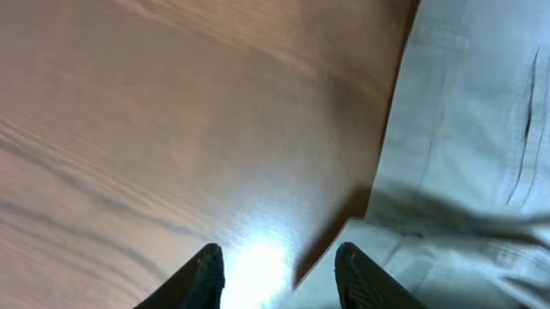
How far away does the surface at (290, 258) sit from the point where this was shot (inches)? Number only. 10.7
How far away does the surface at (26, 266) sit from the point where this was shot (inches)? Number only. 12.5
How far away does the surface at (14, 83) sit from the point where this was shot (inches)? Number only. 12.6
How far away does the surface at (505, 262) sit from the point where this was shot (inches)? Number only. 8.8
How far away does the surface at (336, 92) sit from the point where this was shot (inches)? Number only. 10.5
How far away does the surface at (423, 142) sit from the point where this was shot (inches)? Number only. 9.9
